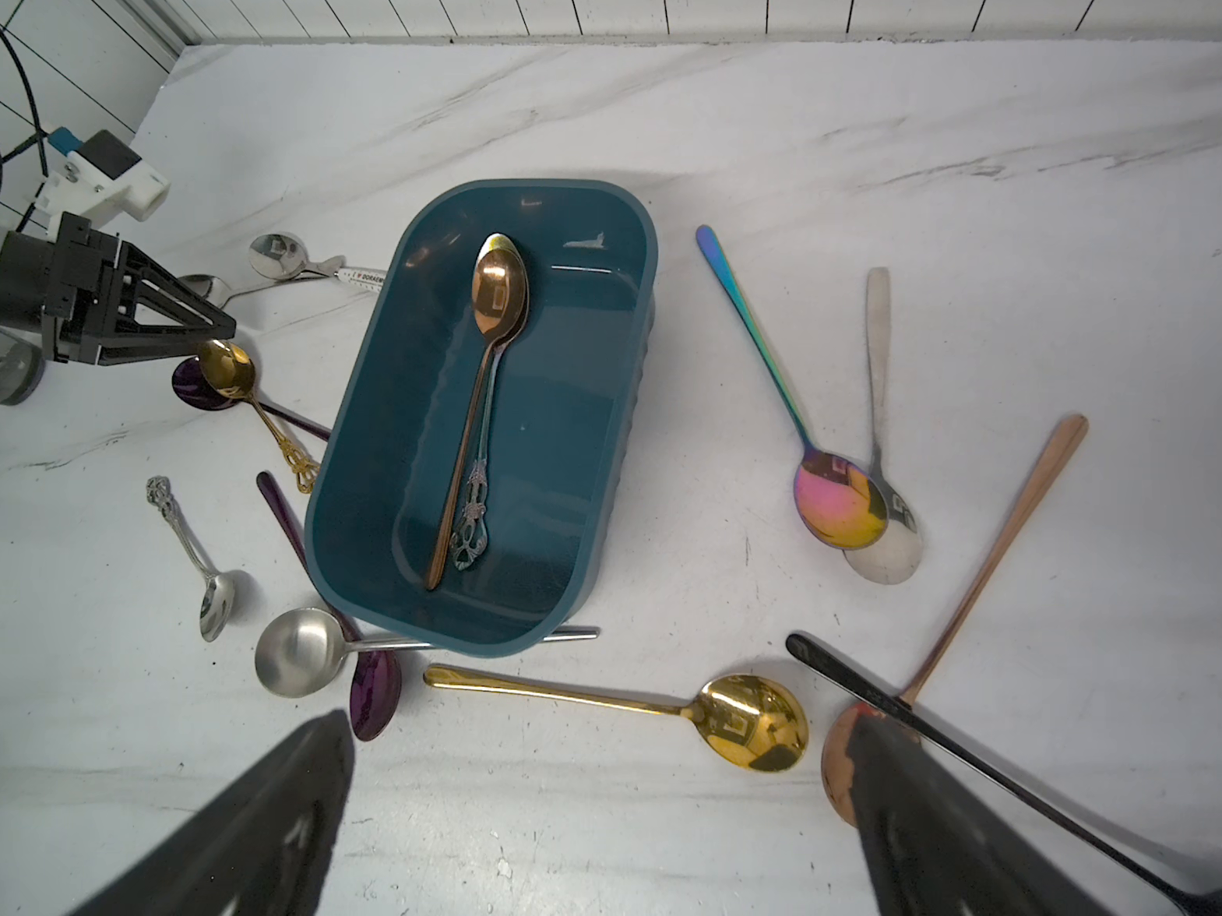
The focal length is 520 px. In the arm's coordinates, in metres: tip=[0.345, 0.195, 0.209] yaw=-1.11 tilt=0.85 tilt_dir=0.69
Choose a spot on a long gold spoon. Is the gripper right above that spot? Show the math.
Long gold spoon: pixel (753, 722)
Spot straight below the gripper: (693, 689)
Error right in the picture ≈ 0.028 m
Error up in the picture ≈ -0.011 m
Picture right, in the arm's axes = (cos(yaw), sin(yaw)) = (cos(-1.11), sin(-1.11)) = (0.445, -0.896)
Picture up, in the arm's axes = (-sin(yaw), cos(yaw)) = (0.896, 0.445)
Move = error right × picture right + error up × picture up = 0.028 × (0.445, -0.896) + (-0.011) × (0.896, 0.445) = (0.003, -0.030) m
Target = tip + move = (0.345, 0.195) + (0.003, -0.030) = (0.348, 0.165) m
Distance to move = √(0.003² + (-0.030)²) = 0.030 m
Lined up (within 0.02 m)? 0.030 ≥ 0.02, so no
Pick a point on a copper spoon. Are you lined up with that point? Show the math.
Copper spoon: pixel (498, 297)
Spot straight below the gripper: (693, 689)
Error right in the picture ≈ -0.110 m
Error up in the picture ≈ 0.219 m
Picture right, in the arm's axes = (cos(yaw), sin(yaw)) = (cos(-1.11), sin(-1.11)) = (0.445, -0.896)
Picture up, in the arm's axes = (-sin(yaw), cos(yaw)) = (0.896, 0.445)
Move = error right × picture right + error up × picture up = -0.110 × (0.445, -0.896) + 0.219 × (0.896, 0.445) = (0.147, 0.196) m
Target = tip + move = (0.345, 0.195) + (0.147, 0.196) = (0.492, 0.391) m
Distance to move = √(0.147² + 0.196²) = 0.245 m
Lined up (within 0.02 m)? 0.245 ≥ 0.02, so no
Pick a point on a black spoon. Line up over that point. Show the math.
Black spoon: pixel (1005, 775)
Spot straight below the gripper: (693, 689)
Error right in the picture ≈ 0.133 m
Error up in the picture ≈ -0.029 m
Picture right, in the arm's axes = (cos(yaw), sin(yaw)) = (cos(-1.11), sin(-1.11)) = (0.445, -0.896)
Picture up, in the arm's axes = (-sin(yaw), cos(yaw)) = (0.896, 0.445)
Move = error right × picture right + error up × picture up = 0.133 × (0.445, -0.896) + (-0.029) × (0.896, 0.445) = (0.033, -0.132) m
Target = tip + move = (0.345, 0.195) + (0.033, -0.132) = (0.378, 0.063) m
Distance to move = √(0.033² + (-0.132)²) = 0.136 m
Already lined up (within 0.02 m)? 0.136 ≥ 0.02, so no
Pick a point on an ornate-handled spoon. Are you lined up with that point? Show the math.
Ornate-handled spoon: pixel (472, 523)
Spot straight below the gripper: (693, 689)
Error right in the picture ≈ -0.130 m
Error up in the picture ≈ 0.087 m
Picture right, in the arm's axes = (cos(yaw), sin(yaw)) = (cos(-1.11), sin(-1.11)) = (0.445, -0.896)
Picture up, in the arm's axes = (-sin(yaw), cos(yaw)) = (0.896, 0.445)
Move = error right × picture right + error up × picture up = -0.130 × (0.445, -0.896) + 0.087 × (0.896, 0.445) = (0.020, 0.155) m
Target = tip + move = (0.345, 0.195) + (0.020, 0.155) = (0.365, 0.350) m
Distance to move = √(0.020² + 0.155²) = 0.156 m
Lined up (within 0.02 m)? 0.156 ≥ 0.02, so no
